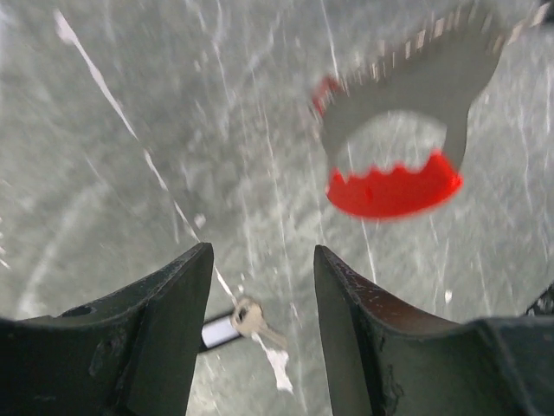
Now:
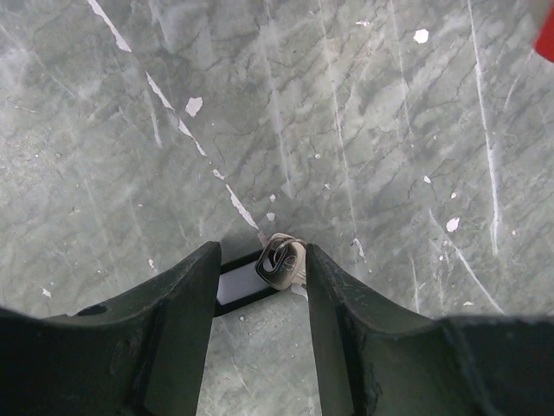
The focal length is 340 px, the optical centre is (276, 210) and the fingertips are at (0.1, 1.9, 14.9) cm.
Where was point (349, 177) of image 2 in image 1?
[288, 265]
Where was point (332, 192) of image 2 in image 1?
[278, 275]
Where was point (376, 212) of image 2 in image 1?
[304, 288]
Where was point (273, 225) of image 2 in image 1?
[241, 293]
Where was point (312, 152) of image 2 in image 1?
[267, 250]
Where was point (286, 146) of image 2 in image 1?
[252, 246]
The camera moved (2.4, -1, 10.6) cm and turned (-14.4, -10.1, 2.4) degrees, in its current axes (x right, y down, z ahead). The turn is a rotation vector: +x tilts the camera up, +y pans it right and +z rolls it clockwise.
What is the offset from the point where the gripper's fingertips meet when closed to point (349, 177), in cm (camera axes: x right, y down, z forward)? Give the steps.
Match in image 1: (288, 265)
Lens distortion: small
Without the rotation = (288, 265) rotated by (14.4, 10.1, -2.4) degrees = (349, 177)
Shift in x = 349 − 349 = 0 px, too small to triangulate
Estimated depth ≈ 16.4 cm
Right of the camera = (x − centre x) × depth ÷ focal length = (349 − 276) × 16.4 ÷ 340 = 3.5 cm
Down from the camera = (y − centre y) × depth ÷ focal length = (177 − 210) × 16.4 ÷ 340 = -1.6 cm
From the fingertips = (right, down, depth) − fingertips = (3.5, -1.6, 16.4) − (0.1, 1.9, 14.9) = (3.4, -3.5, 1.5) cm
Between the fingers? no
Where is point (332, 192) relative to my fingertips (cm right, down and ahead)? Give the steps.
Match in image 1: (278, 275)
Lens distortion: small
Without the rotation = (278, 275) rotated by (14.4, 10.1, -2.4) degrees = (339, 188)
Shift in x = 339 − 332 = 7 px, too small to triangulate
Estimated depth ≈ 16.4 cm
Right of the camera = (x − centre x) × depth ÷ focal length = (332 − 276) × 16.4 ÷ 340 = 2.7 cm
Down from the camera = (y − centre y) × depth ÷ focal length = (192 − 210) × 16.4 ÷ 340 = -0.9 cm
From the fingertips = (right, down, depth) − fingertips = (2.7, -0.9, 16.4) − (0.1, 1.9, 14.9) = (2.6, -2.8, 1.5) cm
Between the fingers? no
